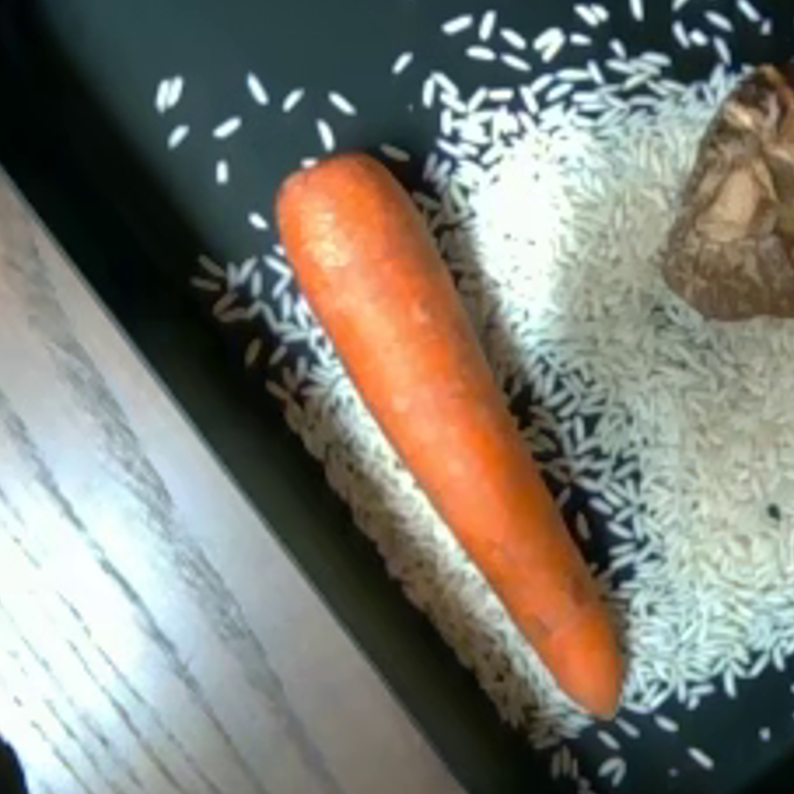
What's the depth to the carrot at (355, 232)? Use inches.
approximately 8.9 inches
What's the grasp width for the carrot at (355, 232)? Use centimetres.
approximately 2.3 centimetres
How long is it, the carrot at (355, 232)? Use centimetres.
approximately 13.2 centimetres
